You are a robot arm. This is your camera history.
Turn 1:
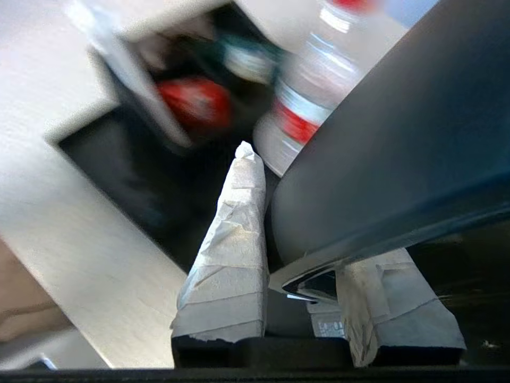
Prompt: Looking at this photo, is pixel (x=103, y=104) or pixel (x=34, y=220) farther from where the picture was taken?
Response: pixel (x=103, y=104)

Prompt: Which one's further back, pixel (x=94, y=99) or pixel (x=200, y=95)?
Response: pixel (x=94, y=99)

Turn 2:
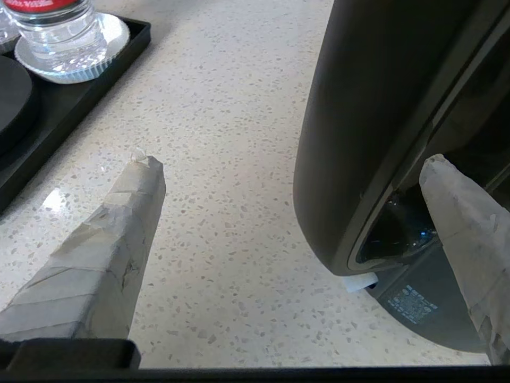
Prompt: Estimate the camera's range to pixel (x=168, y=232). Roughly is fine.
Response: 22 centimeters

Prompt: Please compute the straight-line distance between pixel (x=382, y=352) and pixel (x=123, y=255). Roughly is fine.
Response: 16 centimeters

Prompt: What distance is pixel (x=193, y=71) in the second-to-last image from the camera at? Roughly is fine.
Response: 35 centimeters

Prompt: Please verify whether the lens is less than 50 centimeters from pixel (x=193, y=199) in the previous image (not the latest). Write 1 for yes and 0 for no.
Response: 1

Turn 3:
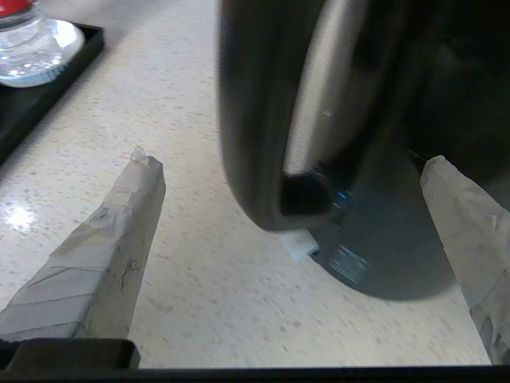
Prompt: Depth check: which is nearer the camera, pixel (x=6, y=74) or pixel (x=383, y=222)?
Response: pixel (x=383, y=222)

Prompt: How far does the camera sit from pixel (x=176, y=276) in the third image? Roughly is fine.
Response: 22 centimeters

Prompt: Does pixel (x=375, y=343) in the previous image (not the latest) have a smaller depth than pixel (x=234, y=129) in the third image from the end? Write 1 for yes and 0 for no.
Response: 1

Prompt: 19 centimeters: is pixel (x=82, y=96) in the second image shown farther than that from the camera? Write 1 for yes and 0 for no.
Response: 1

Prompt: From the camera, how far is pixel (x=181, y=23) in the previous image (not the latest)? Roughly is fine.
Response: 37 centimeters

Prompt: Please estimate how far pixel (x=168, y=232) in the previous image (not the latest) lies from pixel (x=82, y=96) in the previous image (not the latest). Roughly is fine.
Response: 15 centimeters

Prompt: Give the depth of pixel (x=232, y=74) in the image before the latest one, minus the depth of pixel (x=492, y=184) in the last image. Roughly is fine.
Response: 20 centimeters

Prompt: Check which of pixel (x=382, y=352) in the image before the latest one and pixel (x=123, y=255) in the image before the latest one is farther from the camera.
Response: pixel (x=382, y=352) in the image before the latest one

